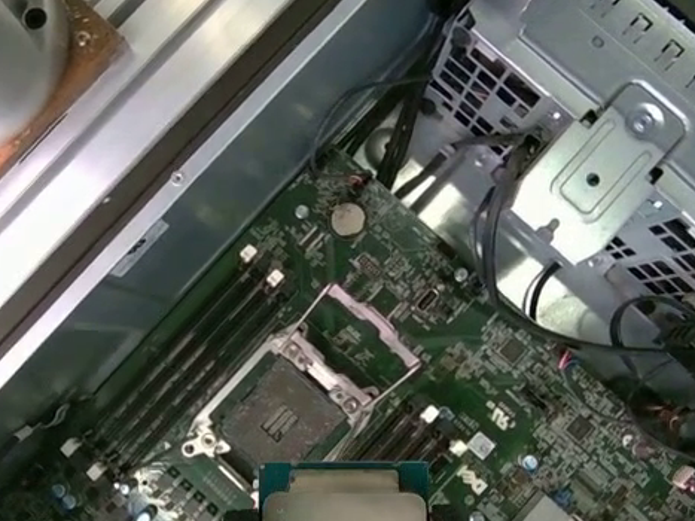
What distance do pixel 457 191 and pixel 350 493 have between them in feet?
0.839

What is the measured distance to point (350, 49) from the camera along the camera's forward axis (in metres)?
0.253

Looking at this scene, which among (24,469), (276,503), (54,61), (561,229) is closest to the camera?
(276,503)

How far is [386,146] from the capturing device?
37.4 cm

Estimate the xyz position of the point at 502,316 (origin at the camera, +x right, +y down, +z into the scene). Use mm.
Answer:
(87, 32, 339)

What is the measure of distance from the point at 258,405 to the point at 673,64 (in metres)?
0.270

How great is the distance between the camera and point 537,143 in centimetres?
30.5

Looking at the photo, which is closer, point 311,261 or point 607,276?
point 311,261

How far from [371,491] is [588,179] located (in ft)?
0.632

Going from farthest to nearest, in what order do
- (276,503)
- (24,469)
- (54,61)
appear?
(54,61)
(24,469)
(276,503)

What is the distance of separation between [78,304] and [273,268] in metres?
0.154

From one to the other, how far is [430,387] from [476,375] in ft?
0.091

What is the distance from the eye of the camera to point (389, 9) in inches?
10.22

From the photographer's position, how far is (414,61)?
36.5cm

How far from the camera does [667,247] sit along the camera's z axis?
315 millimetres

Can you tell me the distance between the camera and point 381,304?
0.348 m

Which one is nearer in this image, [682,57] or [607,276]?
[682,57]

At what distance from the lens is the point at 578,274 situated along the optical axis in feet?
1.217

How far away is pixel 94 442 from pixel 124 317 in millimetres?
92

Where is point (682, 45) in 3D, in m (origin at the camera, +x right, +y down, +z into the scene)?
(0.155, -0.100, 0.290)

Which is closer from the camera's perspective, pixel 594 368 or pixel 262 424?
pixel 262 424

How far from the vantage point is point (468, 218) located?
372 mm

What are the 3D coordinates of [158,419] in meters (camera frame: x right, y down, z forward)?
(-0.109, 0.092, 0.330)
